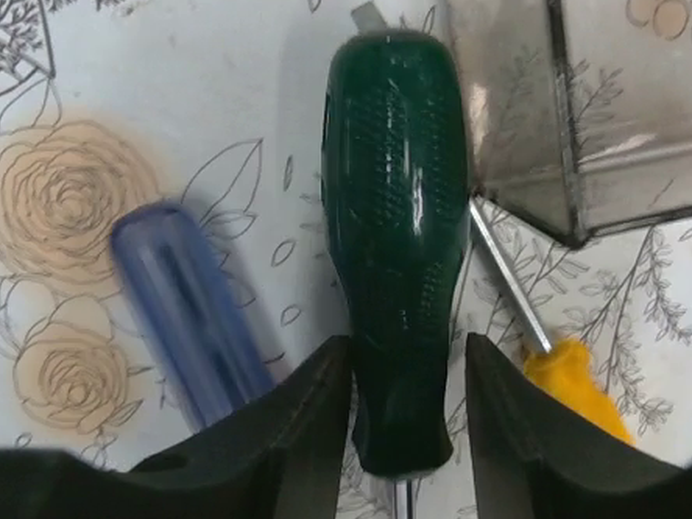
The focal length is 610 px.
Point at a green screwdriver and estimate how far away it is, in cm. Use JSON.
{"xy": [396, 198], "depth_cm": 11.9}
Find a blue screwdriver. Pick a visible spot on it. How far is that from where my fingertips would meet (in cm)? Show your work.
Where the fingertips would meet: pixel (406, 346), depth ≈ 14.9 cm
Blue screwdriver: pixel (194, 307), depth ≈ 13.6 cm
Ahead = object depth - fingertip depth = 13.6 - 14.9 = -1.3 cm
Right of the fingertips ≈ -4.7 cm
Down from the fingertips ≈ -1.0 cm
Distance = √(ahead² + right² + down²) = √((-1.3)² + (-4.7)² + (-1.0)²) = 5.0 cm
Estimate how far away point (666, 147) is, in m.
0.153
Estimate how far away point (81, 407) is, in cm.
14.8
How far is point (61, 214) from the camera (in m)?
0.137
